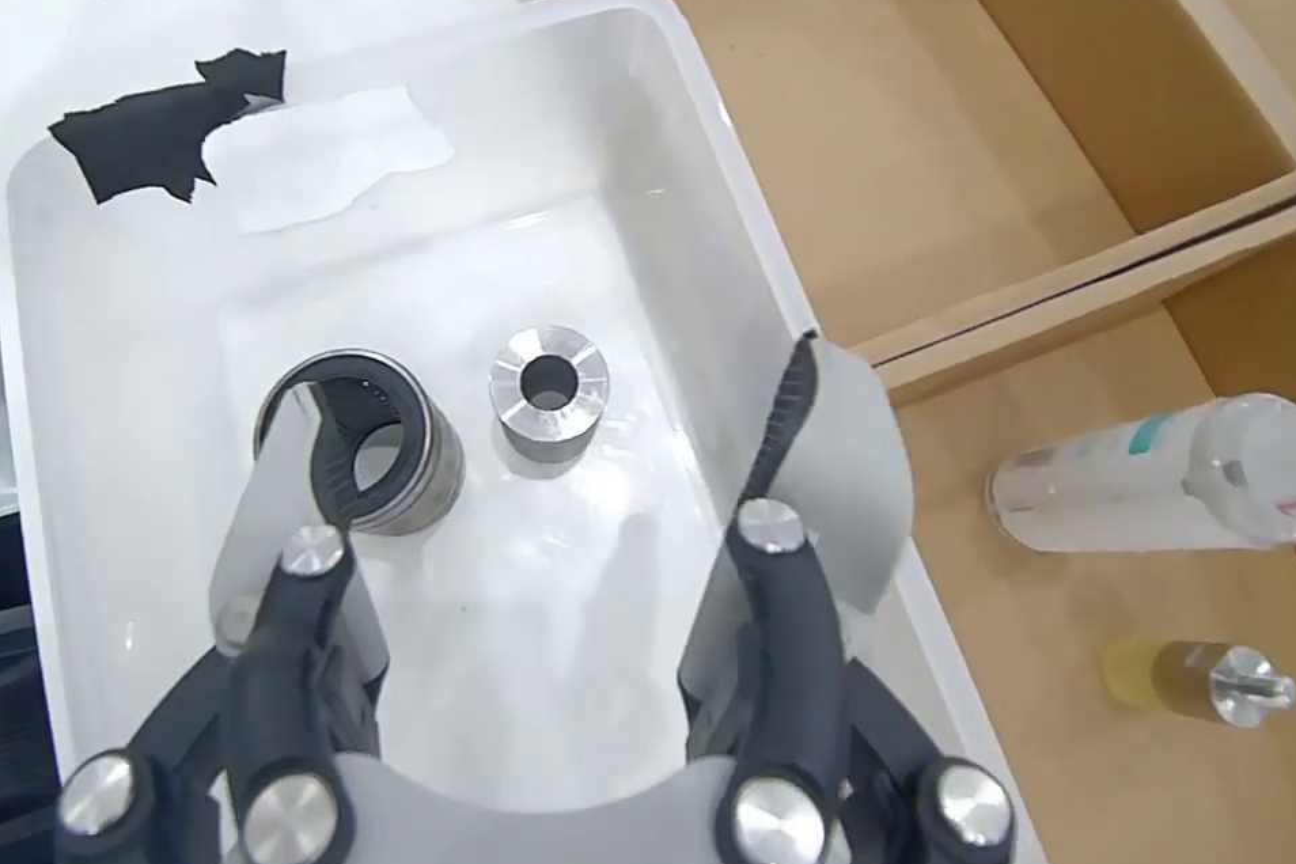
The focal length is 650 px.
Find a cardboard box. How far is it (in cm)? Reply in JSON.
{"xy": [1141, 804], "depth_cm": 20.8}
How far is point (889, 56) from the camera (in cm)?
29.3
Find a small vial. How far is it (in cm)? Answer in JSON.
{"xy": [1198, 681], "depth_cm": 18.5}
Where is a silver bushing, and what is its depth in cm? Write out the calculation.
Pixel: (546, 421)
Endpoints: (489, 395), (609, 395)
Size in pixels = 609 − 489 = 120 px
True size ≈ 3.8 cm
Distance from the camera = focal length × true size ÷ size in pixels = 650 × 3.8 ÷ 120 = 20.6 cm
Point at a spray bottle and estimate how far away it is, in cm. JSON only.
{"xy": [1183, 478], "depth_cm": 15.8}
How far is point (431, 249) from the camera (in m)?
0.273
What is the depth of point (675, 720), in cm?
22.6
